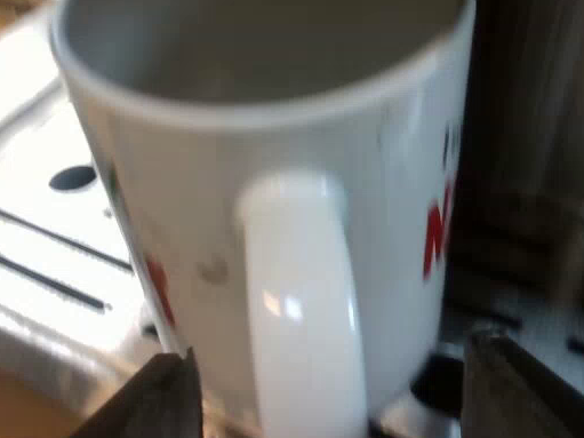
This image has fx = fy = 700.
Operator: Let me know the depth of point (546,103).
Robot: 20.4 centimetres
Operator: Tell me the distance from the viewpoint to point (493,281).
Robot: 20.9 centimetres
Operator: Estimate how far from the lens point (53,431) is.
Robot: 21.1 centimetres
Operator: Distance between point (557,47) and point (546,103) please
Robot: 1.9 centimetres
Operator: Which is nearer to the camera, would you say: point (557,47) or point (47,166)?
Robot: point (557,47)
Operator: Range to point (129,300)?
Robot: 21.7 centimetres
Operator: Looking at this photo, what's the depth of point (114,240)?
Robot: 23.5 centimetres
